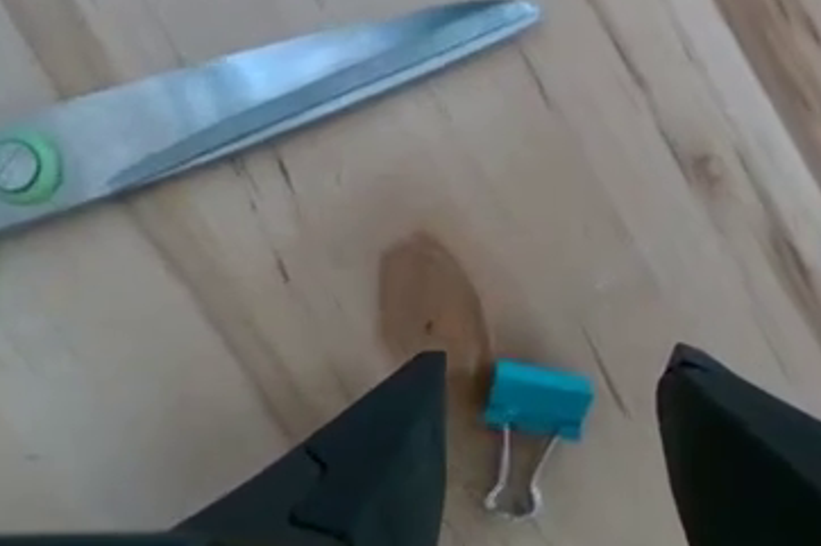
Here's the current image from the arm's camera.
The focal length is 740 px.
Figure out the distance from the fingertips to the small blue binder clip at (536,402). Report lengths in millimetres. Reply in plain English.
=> Measured from the fingertips, the small blue binder clip at (536,402) is 8 mm away.
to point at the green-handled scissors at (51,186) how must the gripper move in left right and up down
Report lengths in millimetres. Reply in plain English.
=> The in-plane displacement between the gripper axis and the green-handled scissors at (51,186) amounts to 76 mm left and 27 mm up.
